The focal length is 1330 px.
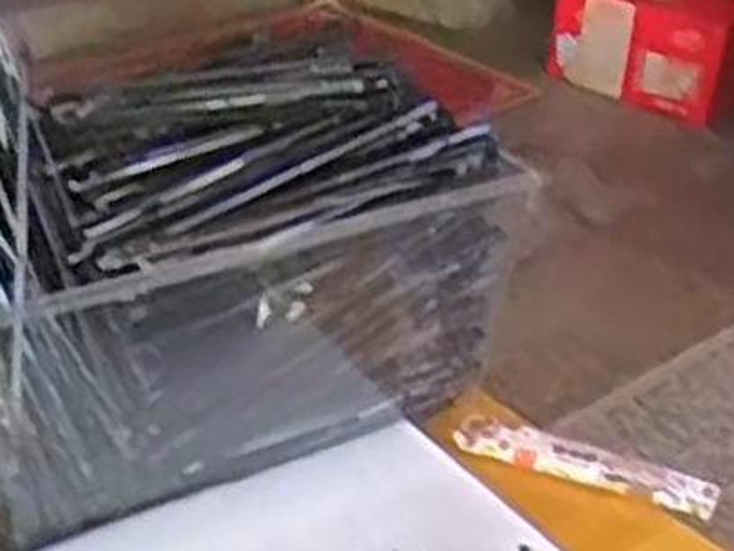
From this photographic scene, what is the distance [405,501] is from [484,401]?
0.388 feet

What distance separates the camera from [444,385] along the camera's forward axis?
27.86 inches

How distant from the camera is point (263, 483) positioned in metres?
0.620

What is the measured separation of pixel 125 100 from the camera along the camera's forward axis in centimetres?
63.4

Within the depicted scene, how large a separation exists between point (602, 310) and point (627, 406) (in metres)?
0.315

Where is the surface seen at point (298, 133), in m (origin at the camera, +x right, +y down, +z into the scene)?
(-0.033, -0.069, 0.645)

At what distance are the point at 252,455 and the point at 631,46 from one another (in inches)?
77.80

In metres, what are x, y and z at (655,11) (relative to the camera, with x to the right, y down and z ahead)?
(0.516, -0.472, 2.388)

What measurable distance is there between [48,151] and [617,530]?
0.324 m

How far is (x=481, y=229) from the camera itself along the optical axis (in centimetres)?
66.6

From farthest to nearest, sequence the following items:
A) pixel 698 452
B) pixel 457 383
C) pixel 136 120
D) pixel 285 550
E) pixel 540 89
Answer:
pixel 540 89, pixel 698 452, pixel 457 383, pixel 136 120, pixel 285 550

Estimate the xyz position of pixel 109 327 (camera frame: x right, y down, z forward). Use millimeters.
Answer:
(-115, 23, 598)

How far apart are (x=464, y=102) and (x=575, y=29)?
0.300m

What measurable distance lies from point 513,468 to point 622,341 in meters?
1.269

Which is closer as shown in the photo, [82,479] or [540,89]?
[82,479]

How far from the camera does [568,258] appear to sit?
190.5cm

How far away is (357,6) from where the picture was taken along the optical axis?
285.2cm

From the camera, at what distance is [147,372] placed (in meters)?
0.601

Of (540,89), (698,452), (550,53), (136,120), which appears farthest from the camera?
(550,53)

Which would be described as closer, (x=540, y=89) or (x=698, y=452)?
(x=698, y=452)

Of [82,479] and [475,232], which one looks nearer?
[82,479]

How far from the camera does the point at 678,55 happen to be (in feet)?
7.792

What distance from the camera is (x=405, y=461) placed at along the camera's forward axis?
65.5 cm
